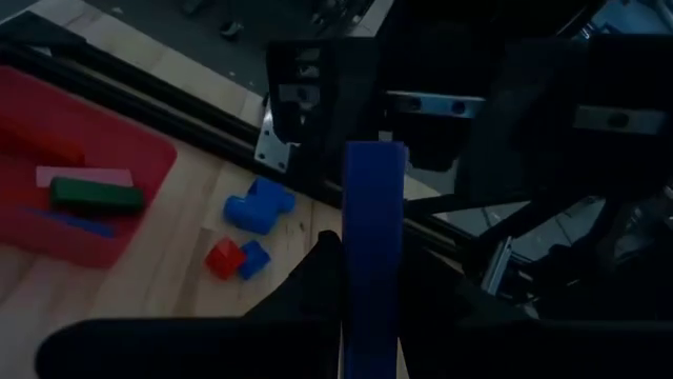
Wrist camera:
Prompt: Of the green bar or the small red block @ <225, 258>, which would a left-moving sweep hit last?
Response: the green bar

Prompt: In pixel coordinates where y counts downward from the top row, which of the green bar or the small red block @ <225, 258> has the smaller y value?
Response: the green bar

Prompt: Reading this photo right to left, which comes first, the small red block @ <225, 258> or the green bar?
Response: the small red block

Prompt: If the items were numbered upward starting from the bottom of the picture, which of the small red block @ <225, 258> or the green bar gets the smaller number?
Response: the small red block

